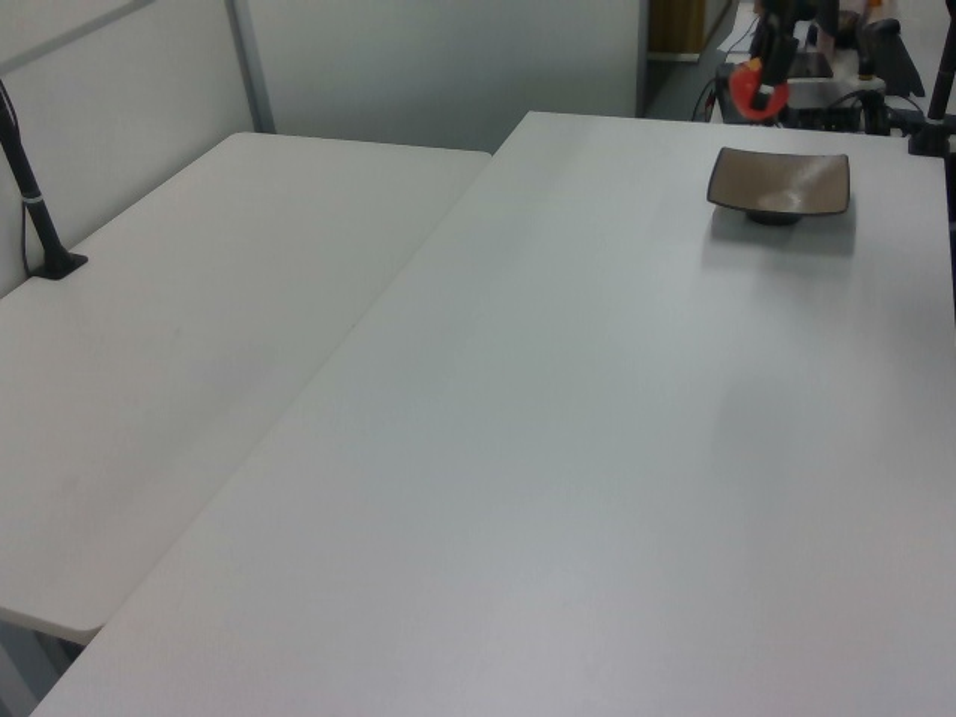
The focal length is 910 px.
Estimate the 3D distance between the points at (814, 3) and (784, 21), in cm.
4.2
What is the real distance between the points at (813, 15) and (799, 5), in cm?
3.1
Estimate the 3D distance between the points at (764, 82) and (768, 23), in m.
0.093
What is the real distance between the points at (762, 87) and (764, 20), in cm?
12.1
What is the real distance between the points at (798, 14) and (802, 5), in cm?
1.2
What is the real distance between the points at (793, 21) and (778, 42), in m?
0.041
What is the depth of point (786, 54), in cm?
116.7
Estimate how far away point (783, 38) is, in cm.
115.9
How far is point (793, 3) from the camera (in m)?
1.160
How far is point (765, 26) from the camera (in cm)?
122.2
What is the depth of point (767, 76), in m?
1.186
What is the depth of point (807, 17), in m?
1.173
